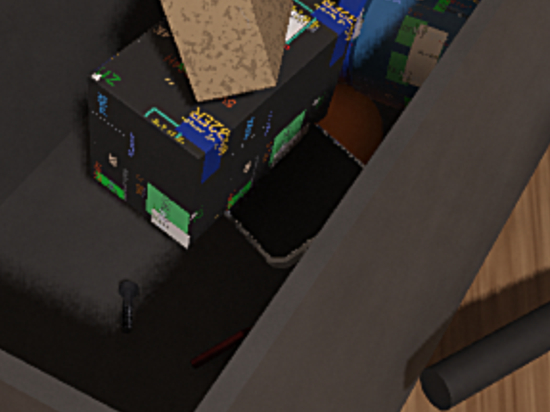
camera-to-point column 52, row 211 distance: 58 cm.
deeper of point column 77, row 284 and the box at column 217, row 138: Point column 77, row 284.
distance camera to point column 445, row 240: 40 cm.
camera depth of point column 497, row 211: 50 cm.
point column 332, row 54 camera distance: 47 cm.
depth at point column 209, row 221: 47 cm.
